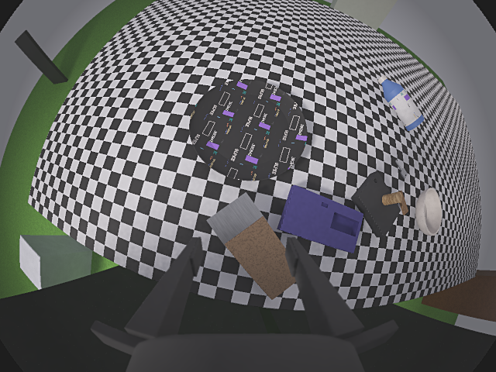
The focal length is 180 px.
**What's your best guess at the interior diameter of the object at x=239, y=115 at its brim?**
about 0.200 meters

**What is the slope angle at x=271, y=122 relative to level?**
about 0 degrees

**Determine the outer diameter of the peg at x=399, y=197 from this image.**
about 0.020 meters

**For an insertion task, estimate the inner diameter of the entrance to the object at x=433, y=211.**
about 0.105 meters

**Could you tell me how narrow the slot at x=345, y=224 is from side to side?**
about 0.027 meters

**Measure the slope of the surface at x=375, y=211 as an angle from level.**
about 1 degree

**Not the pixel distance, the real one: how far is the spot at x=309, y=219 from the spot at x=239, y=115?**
about 0.210 meters

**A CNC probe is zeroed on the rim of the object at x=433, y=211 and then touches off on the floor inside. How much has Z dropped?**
about 0.038 meters

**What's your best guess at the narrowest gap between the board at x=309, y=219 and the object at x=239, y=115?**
about 0.025 meters

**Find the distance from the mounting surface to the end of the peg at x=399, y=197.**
about 0.038 meters

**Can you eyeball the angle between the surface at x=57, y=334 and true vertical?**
about 0 degrees

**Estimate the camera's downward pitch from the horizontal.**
about 78 degrees

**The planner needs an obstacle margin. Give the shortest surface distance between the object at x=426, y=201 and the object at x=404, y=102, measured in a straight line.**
about 0.160 meters

